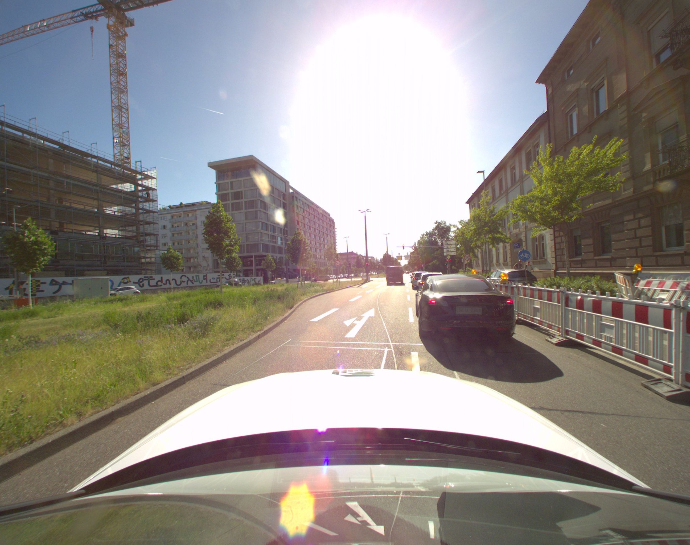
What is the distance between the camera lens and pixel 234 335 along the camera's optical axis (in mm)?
6005

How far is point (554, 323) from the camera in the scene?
557 cm

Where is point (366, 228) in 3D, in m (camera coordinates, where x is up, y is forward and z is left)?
(7.41, 45.31, -2.90)

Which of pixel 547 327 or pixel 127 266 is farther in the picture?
pixel 127 266

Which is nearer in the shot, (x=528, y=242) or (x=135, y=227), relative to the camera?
(x=528, y=242)

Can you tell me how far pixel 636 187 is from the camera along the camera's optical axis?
472 inches

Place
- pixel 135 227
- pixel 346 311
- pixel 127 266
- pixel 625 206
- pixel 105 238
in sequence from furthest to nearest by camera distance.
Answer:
1. pixel 135 227
2. pixel 127 266
3. pixel 105 238
4. pixel 625 206
5. pixel 346 311

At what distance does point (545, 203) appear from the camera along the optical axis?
11650mm

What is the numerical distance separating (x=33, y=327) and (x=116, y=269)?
39.3 m

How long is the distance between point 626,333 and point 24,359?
9.45 metres

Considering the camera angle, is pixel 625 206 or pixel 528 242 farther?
pixel 528 242

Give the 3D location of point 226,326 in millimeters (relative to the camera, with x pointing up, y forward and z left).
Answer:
(-1467, 6869, 3286)

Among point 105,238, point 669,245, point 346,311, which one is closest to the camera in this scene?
point 346,311

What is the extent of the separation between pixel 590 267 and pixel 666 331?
15855 millimetres

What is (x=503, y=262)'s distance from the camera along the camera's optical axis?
29348 mm

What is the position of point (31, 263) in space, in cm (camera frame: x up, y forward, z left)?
(48, 1696, 2090)

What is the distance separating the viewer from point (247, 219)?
241ft

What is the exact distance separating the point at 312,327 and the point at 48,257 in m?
22.3

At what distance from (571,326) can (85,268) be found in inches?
2066

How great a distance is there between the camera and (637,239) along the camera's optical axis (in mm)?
11952

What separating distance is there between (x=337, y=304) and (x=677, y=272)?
45.4 feet

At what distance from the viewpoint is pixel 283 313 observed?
9452mm

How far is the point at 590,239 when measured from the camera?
15.1 meters
